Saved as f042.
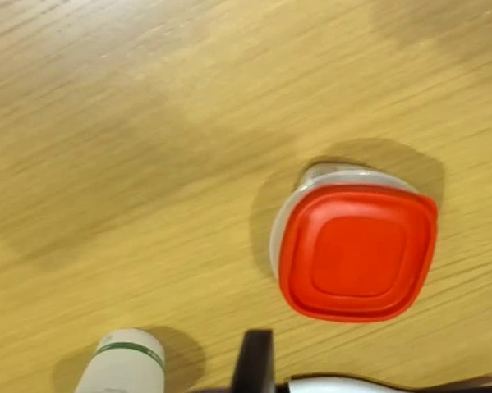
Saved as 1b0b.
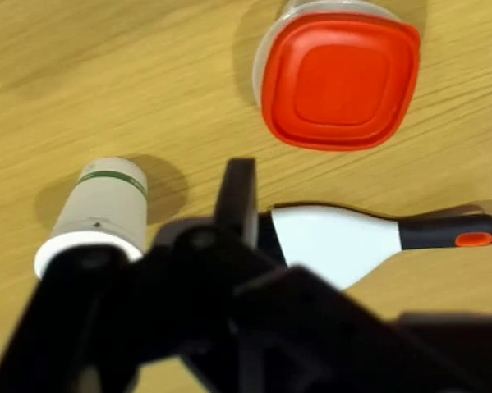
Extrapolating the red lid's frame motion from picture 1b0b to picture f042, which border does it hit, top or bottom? Bottom
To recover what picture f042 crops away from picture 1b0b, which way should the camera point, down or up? Down
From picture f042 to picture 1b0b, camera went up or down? Down
